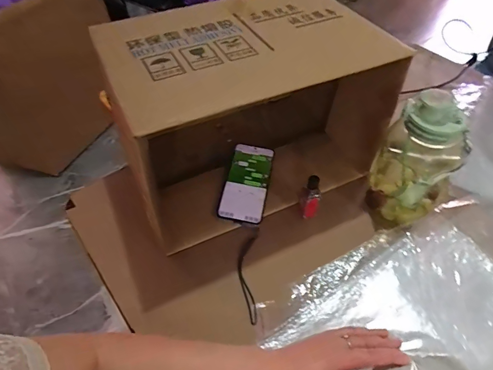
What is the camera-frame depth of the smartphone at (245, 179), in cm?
62.7
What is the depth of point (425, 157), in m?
0.48
